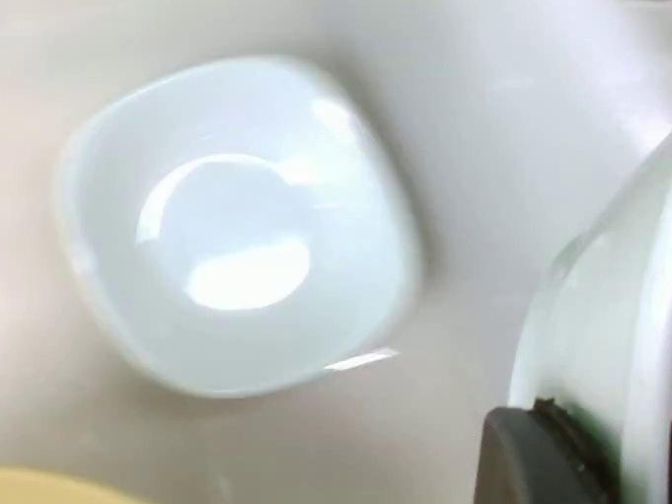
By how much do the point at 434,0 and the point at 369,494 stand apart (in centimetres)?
19.5

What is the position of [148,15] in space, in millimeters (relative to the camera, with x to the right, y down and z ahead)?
(-82, -104, 383)

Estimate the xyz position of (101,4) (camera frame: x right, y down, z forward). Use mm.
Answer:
(-102, -108, 380)

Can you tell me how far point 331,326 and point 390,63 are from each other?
0.112 metres

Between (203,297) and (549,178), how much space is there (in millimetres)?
134

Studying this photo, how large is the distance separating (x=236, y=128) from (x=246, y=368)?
0.322 ft

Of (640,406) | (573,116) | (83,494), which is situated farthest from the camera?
(573,116)

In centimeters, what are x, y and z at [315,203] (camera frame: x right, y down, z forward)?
(-0.8, -2.0, 36.5)

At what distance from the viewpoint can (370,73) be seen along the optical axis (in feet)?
1.233

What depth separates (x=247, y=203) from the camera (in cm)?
35.9

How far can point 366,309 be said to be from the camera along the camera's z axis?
13.51 inches

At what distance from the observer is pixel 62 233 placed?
34.1cm

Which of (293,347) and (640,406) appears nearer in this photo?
(640,406)

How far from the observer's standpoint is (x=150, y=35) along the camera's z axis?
380 millimetres

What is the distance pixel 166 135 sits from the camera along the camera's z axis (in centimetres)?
34.8

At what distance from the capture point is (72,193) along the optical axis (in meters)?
0.328

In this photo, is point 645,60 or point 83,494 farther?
point 645,60

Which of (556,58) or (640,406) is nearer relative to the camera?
(640,406)

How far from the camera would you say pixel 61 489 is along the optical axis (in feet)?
0.782

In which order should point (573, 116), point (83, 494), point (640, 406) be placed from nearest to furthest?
point (640, 406) → point (83, 494) → point (573, 116)

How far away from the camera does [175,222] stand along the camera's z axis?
1.143 ft

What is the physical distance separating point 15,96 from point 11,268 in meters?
0.075

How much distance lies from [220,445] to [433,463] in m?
0.086
